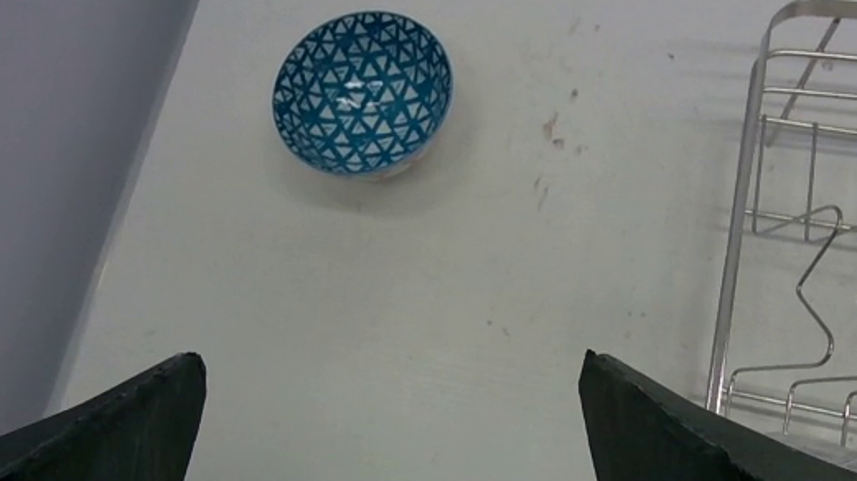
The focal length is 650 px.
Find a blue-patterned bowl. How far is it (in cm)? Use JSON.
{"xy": [365, 86], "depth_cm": 45.3}
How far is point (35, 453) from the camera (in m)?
0.087
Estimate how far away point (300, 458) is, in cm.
41.2
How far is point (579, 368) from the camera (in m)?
0.397
